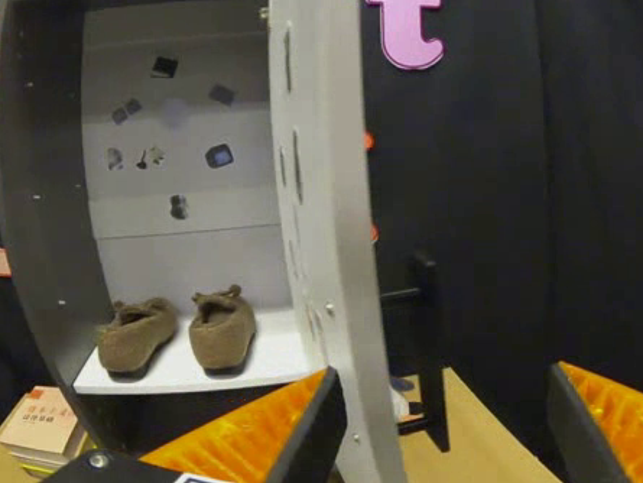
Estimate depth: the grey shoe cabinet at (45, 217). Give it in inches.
21.3 in
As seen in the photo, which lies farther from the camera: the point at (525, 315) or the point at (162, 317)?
the point at (525, 315)
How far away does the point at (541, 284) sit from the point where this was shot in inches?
39.6 in
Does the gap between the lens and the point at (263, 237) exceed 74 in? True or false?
false
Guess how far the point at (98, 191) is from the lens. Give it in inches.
28.6 in
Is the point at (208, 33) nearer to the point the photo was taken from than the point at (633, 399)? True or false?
false
